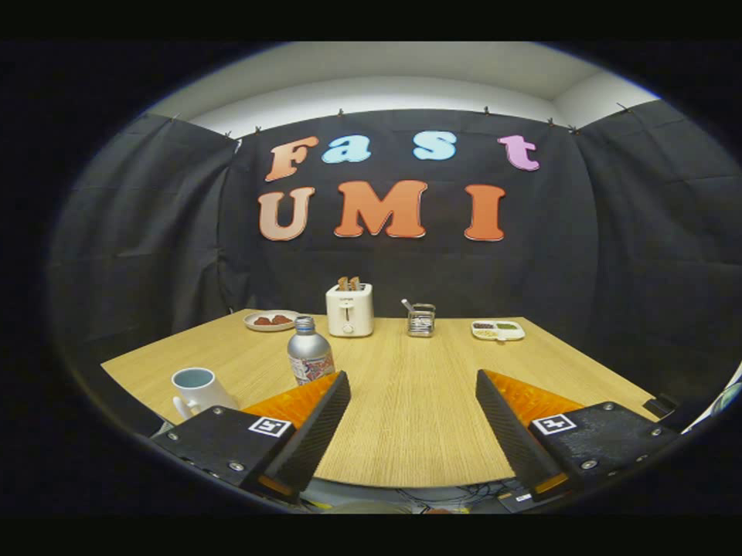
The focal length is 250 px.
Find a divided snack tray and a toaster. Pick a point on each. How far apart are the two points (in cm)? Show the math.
Divided snack tray: pixel (498, 330), depth ≈ 78.1 cm
Toaster: pixel (349, 309), depth ≈ 76.3 cm
Difference across the image ≈ 49.6 cm
Depth difference = 78.1 - 76.3 = 1.8 cm
Straight-line distance = sqrt(difference across the image^2 + depth difference^2) = sqrt(49.6^2 + 1.8^2) = 49.6 cm
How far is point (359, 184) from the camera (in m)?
1.016
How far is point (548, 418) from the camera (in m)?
0.073
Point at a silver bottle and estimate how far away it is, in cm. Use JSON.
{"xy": [308, 352], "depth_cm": 36.0}
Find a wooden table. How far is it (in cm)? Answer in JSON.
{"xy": [414, 417], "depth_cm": 36.8}
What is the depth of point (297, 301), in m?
1.123
